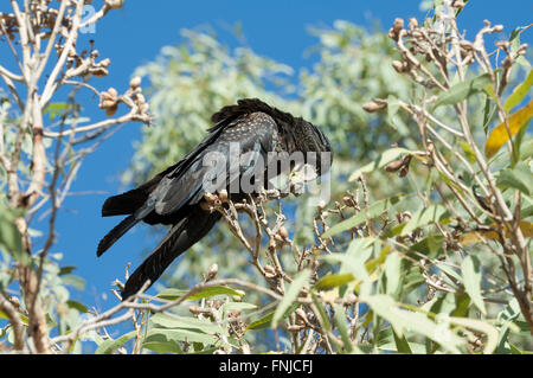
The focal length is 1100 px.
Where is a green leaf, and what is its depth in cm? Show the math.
Pixel: (412, 322)
Edges: (363, 298), (460, 345)
Apparent size = sqrt((460 - 363)^2 + (345 - 298)^2) = 108 px
Physical size ≈ 17.0 cm
Depth = focal length * physical size / apparent size = 1100 * 17.0 / 108 = 173.1 cm
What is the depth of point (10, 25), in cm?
186.0
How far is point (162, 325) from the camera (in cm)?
206.0
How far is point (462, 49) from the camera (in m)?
1.904
